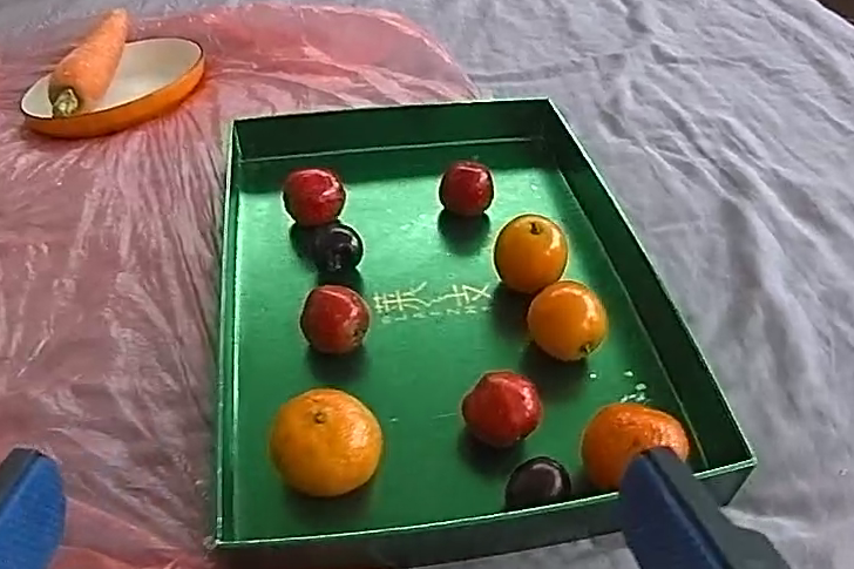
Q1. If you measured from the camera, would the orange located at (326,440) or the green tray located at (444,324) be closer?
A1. orange

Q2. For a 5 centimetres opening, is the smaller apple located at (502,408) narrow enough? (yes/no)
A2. Yes.

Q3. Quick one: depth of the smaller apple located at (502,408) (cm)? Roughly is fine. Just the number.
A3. 29

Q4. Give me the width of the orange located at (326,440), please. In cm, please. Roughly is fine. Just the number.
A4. 4

